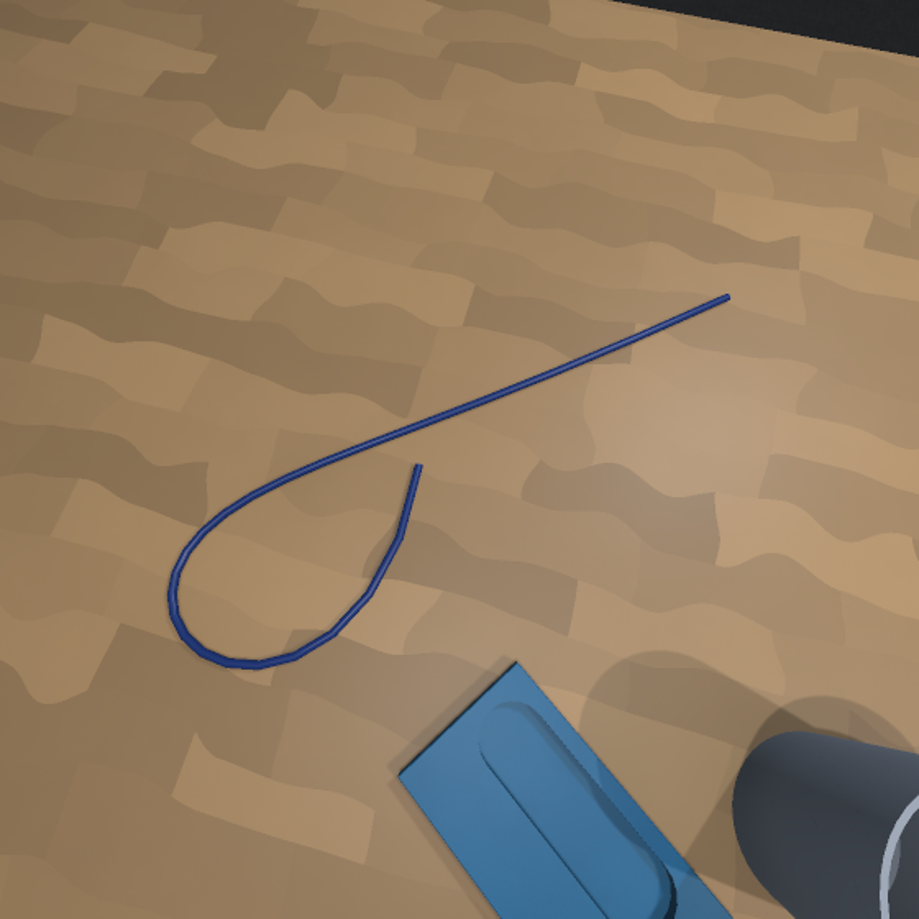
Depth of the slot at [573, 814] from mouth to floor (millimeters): 8
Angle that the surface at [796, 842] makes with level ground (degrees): 88
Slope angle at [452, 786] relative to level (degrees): 0
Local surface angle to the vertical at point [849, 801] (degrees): 2
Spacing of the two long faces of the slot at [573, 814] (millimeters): 34
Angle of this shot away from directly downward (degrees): 18
